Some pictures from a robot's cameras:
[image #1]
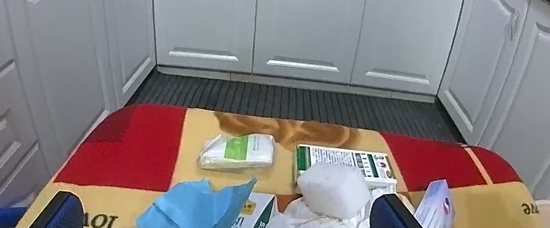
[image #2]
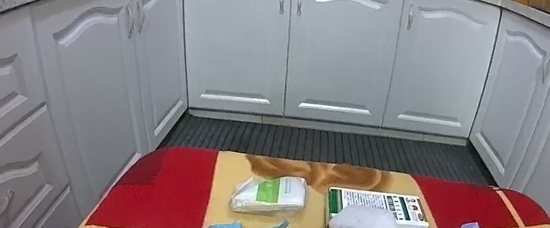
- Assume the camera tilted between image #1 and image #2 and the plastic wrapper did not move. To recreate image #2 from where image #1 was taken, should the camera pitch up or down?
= up
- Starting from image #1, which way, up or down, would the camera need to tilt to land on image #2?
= up
